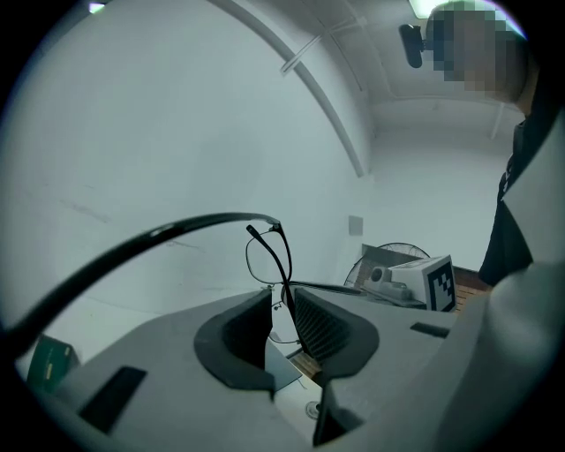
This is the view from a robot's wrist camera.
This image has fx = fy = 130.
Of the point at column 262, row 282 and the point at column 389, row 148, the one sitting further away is the point at column 389, row 148.
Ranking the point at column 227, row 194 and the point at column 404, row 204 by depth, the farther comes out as the point at column 404, row 204.
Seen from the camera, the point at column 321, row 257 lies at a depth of 1024 millimeters.
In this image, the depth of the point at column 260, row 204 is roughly 564 millimeters.
